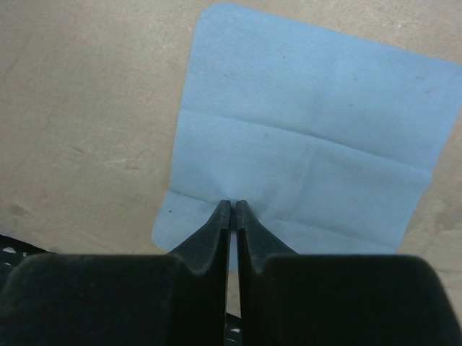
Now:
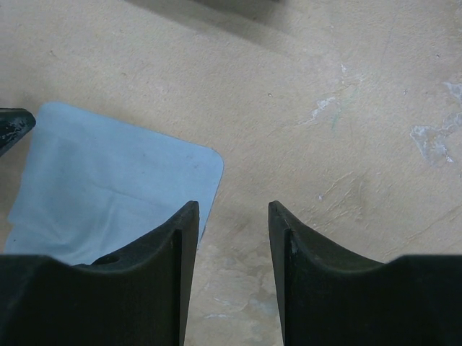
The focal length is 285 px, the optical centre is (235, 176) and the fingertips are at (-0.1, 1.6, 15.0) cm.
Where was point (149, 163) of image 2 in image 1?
[361, 91]
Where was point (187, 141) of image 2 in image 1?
[419, 54]
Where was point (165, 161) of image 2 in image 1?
[385, 86]
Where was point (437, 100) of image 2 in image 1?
out of view
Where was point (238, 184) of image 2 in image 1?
out of view
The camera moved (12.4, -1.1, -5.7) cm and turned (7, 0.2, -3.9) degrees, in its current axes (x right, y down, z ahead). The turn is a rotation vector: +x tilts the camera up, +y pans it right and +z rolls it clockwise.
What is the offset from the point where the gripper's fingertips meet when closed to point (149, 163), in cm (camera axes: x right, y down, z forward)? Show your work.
In image 1: (361, 91)
Lens distortion: small
Without the rotation = (361, 91) rotated by (-7, -0.2, 3.9) degrees = (361, 136)
Parallax in x = 361 - 149 = 212 px
Pixels from centre = 361 - 235 = 126 px
Depth = (focal length * move right - pixels from centre * move ahead) / parallax = (285 * 12.4 - 126 * (-5.7)) / 212 = (3534 - (-718.2)) / 212 = 4252.2 / 212 = 20.1 cm
Right of the camera = (x - centre x) * depth / focal length = (149 - 235) * 20.1 / 285 = -6.1 cm
Down from the camera = (y - centre y) * depth / focal length = (163 - 176) * 20.1 / 285 = -0.9 cm
Offset = (right, down, depth) - fingertips = (-6.1, -0.9, 20.1) - (-0.1, 1.6, 15.0) = (-6.0, -2.5, 5.1) cm
Between the fingers? no
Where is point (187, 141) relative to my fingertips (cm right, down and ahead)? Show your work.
In image 1: (419, 54)
Lens distortion: small
Without the rotation = (419, 54) rotated by (-7, -0.2, 3.9) degrees = (417, 106)
Parallax in x = 417 - 187 = 230 px
Pixels from centre = 417 - 235 = 182 px
Depth = (focal length * move right - pixels from centre * move ahead) / parallax = (285 * 12.4 - 182 * (-5.7)) / 230 = (3534 - (-1037.4)) / 230 = 4571.4 / 230 = 19.9 cm
Right of the camera = (x - centre x) * depth / focal length = (187 - 235) * 19.9 / 285 = -3.4 cm
Down from the camera = (y - centre y) * depth / focal length = (141 - 176) * 19.9 / 285 = -2.4 cm
Offset = (right, down, depth) - fingertips = (-3.4, -2.4, 19.9) - (-0.1, 1.6, 15.0) = (-3.3, -4.0, 4.9) cm
Between the fingers? no
